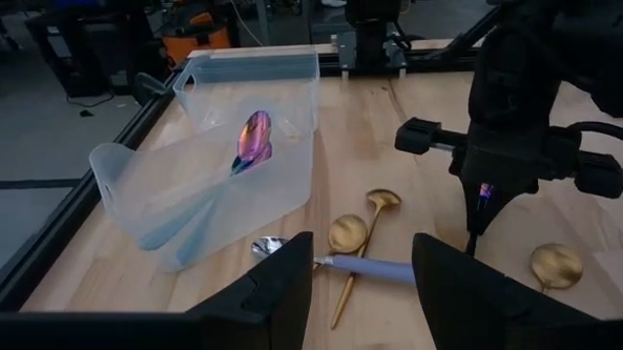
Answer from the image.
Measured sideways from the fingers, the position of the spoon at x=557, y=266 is 18.2 cm to the right.
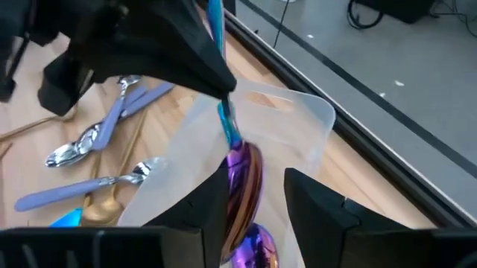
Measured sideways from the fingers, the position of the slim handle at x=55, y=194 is 21.0 cm to the left.
